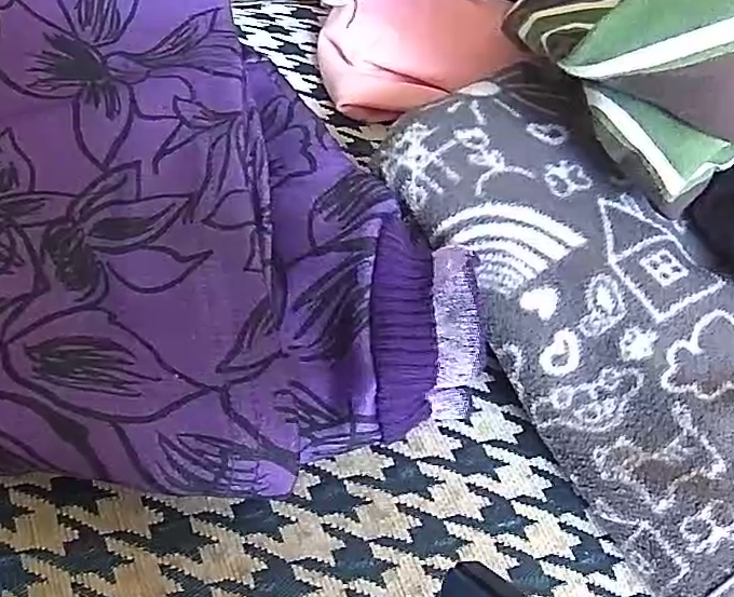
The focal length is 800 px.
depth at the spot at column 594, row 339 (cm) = 27
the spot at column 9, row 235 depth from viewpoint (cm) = 23
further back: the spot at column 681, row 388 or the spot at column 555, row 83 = spot at column 555, row 83
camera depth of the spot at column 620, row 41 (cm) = 24
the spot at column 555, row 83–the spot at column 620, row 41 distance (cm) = 11
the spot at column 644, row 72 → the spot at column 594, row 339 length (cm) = 9
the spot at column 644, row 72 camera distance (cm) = 24
